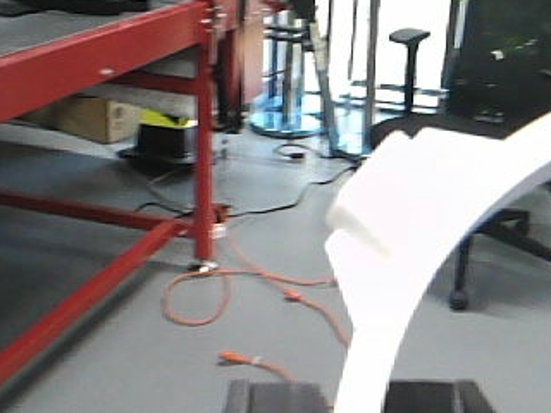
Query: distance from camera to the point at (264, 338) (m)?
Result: It's 2.135 meters away.
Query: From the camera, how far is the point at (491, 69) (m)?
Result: Approximately 2.492 meters.
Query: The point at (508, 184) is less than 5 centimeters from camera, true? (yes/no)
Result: No.
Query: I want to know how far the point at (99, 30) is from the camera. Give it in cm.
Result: It's roughly 176.6 centimeters from the lens.
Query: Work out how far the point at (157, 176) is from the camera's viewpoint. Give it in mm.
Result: Its depth is about 3023 millimeters.
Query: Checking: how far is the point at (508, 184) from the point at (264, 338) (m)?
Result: Straight line: 2.061 meters.
